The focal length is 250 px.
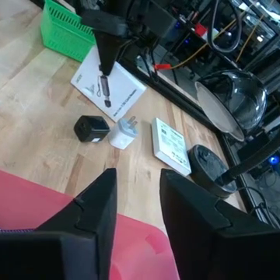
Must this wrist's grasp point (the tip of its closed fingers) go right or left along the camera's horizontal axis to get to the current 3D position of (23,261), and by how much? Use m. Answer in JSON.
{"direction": "left", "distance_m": 0.017}

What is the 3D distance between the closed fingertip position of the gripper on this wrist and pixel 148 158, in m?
0.351

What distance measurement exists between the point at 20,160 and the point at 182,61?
3680mm

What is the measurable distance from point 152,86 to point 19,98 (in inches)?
17.20

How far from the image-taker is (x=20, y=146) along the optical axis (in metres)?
0.289

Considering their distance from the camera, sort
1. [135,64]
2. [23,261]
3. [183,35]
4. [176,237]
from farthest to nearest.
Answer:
[183,35] → [135,64] → [176,237] → [23,261]

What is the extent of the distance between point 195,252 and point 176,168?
0.423 metres

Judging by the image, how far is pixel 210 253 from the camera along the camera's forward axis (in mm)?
66

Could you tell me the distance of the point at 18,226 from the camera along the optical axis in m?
0.219

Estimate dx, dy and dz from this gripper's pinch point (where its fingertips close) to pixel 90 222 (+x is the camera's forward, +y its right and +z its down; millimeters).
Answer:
(-48, -14, 3)

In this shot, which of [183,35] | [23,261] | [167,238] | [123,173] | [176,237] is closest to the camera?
[23,261]

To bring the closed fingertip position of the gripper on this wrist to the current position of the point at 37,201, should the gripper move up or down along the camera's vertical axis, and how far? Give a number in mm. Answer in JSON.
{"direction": "down", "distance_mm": 33}

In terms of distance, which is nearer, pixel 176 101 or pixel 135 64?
pixel 135 64

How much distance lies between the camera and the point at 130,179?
1.262 feet

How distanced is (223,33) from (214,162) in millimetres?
3555

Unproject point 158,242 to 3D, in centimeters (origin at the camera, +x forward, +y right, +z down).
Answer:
(24.6, 1.7, 9.8)

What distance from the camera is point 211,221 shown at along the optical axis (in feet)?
0.218

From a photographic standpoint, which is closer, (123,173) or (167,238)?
(167,238)

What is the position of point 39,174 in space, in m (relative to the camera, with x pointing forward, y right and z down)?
(0.281, -0.115, 0.039)

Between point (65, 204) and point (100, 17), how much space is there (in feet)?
0.783

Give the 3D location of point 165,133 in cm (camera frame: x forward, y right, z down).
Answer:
(53.0, 5.0, -1.4)

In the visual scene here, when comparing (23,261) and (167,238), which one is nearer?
(23,261)

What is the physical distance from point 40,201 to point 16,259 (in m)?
0.185

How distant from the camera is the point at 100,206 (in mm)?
70

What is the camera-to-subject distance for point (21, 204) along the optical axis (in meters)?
0.204

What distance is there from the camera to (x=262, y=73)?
41.1cm

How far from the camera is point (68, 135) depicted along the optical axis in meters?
0.357
